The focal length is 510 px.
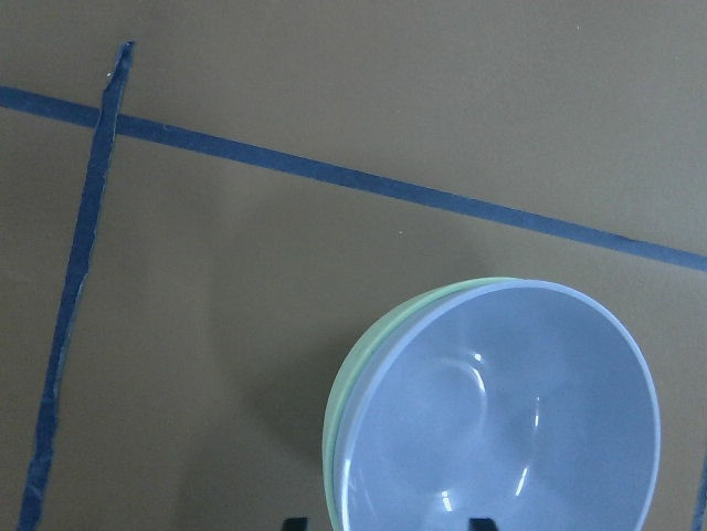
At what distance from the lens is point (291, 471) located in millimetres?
276

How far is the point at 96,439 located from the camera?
0.25 meters

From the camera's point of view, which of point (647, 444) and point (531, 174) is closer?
point (647, 444)

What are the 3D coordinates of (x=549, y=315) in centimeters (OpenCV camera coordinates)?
(9.6, 2.4, 25.1)

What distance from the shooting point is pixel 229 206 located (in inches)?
10.54

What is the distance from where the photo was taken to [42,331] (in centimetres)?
24.8

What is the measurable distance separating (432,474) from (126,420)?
0.16 meters

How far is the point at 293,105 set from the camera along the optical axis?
27.5 centimetres

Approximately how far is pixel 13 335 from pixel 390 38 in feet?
0.81

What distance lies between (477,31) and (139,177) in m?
0.21

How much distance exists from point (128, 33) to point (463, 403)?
257mm

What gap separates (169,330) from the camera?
26.1 centimetres

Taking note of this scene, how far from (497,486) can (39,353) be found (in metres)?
0.24

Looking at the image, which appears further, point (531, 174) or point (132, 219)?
point (531, 174)

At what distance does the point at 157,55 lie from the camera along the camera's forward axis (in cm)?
25.9

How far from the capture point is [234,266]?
268 mm

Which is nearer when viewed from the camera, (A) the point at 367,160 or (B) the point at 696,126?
(A) the point at 367,160

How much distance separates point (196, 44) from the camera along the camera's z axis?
0.865 ft

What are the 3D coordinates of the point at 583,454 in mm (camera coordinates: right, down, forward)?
(117, 95, 260)

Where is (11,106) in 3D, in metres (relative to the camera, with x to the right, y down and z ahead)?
(-0.164, -0.077, 0.245)

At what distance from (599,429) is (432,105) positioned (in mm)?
195
